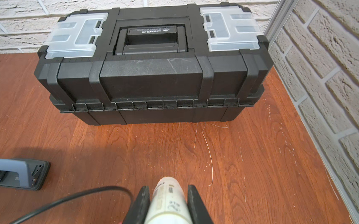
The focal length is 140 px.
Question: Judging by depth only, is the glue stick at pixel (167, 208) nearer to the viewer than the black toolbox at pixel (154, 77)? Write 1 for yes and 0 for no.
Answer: 1

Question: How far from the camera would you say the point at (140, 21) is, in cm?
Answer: It's about 27.0 centimetres away.

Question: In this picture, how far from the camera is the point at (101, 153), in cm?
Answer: Looks like 32.3 centimetres.

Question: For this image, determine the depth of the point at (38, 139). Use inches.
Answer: The depth is 13.2 inches.

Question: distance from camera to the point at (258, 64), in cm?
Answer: 23.0 centimetres.

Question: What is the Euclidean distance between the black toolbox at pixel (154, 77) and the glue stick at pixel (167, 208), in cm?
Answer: ~19.1 centimetres

